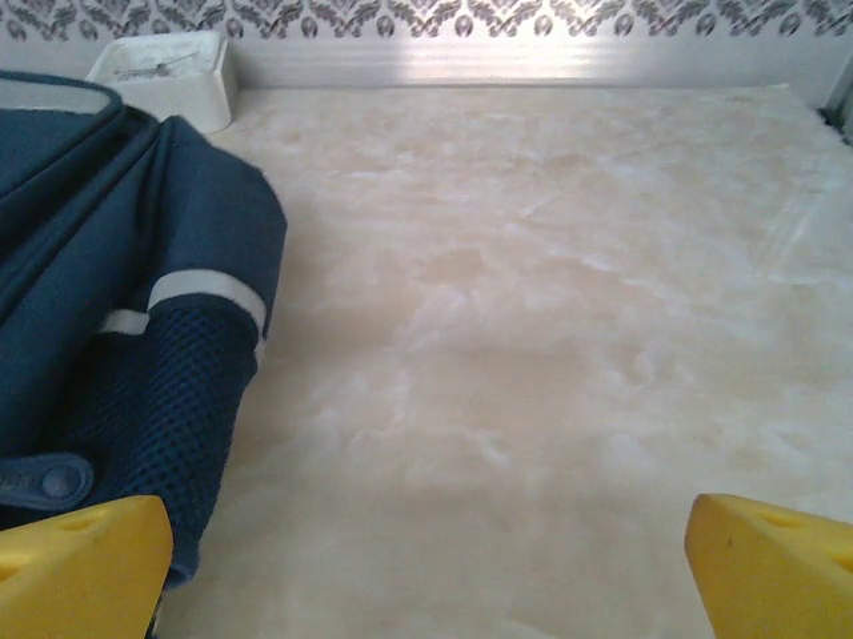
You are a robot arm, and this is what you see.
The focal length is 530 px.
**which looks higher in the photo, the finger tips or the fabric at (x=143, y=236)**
the fabric at (x=143, y=236)

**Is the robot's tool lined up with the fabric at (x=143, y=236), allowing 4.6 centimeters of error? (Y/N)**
N

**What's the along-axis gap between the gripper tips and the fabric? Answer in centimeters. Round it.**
approx. 12 centimeters

